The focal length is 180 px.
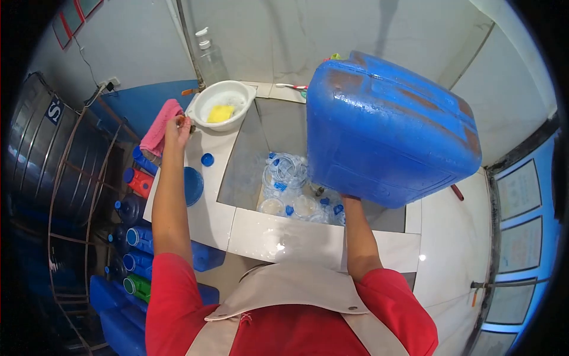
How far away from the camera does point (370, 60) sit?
8.83 inches

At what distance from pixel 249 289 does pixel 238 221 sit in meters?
0.251

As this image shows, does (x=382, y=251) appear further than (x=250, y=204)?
No

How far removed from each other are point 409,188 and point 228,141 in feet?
1.727

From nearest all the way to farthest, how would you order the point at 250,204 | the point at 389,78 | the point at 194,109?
the point at 389,78
the point at 194,109
the point at 250,204

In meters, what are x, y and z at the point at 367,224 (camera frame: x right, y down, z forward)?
(0.199, 0.118, 0.425)

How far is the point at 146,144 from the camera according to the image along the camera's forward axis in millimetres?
367

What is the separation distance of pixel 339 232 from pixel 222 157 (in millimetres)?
420

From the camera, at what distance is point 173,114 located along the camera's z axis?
42.1 cm

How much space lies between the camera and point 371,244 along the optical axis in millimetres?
382

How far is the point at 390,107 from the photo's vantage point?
0.197m

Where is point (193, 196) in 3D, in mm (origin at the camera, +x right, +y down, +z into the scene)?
(-276, 55, 474)

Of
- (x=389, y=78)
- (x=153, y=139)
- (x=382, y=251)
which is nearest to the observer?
(x=389, y=78)

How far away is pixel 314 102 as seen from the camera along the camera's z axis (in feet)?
0.759

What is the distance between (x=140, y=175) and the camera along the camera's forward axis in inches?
38.61

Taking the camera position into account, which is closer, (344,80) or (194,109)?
(344,80)

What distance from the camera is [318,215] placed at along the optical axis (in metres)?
0.874

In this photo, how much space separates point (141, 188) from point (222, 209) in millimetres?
957

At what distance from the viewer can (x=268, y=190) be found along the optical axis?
2.999 feet

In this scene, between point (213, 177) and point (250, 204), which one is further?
point (250, 204)

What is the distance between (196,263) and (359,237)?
899 millimetres

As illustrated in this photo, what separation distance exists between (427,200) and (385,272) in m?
0.392

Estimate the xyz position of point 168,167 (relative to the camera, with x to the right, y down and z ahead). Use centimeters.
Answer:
(-25.3, -2.2, 32.3)
